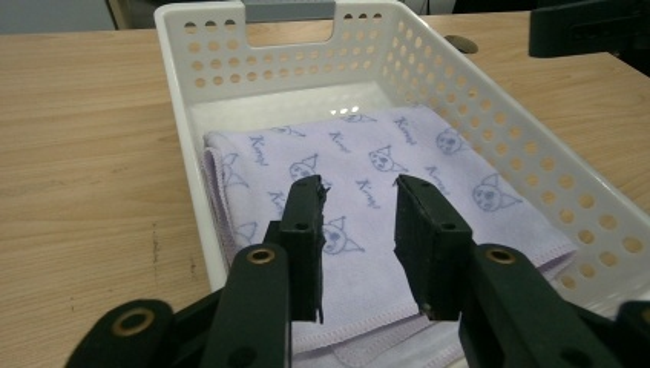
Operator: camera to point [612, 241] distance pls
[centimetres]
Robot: Approximately 18.0cm.
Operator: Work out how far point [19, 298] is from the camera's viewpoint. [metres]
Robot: Estimated at 0.180m.
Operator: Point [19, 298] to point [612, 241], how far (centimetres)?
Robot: It comes to 32.5cm.
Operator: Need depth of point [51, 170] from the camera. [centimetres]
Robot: Roughly 23.4cm from the viewpoint.
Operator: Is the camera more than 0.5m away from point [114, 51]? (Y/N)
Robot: N
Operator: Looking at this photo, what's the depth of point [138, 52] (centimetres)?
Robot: 33.7cm or so.
